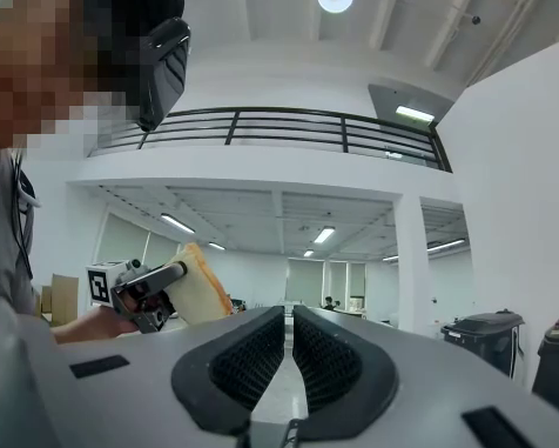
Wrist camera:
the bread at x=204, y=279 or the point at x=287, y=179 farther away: point at x=287, y=179
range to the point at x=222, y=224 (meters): 4.08
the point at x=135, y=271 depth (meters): 0.26
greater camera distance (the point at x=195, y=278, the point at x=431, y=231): point at x=431, y=231
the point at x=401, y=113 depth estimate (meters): 3.56
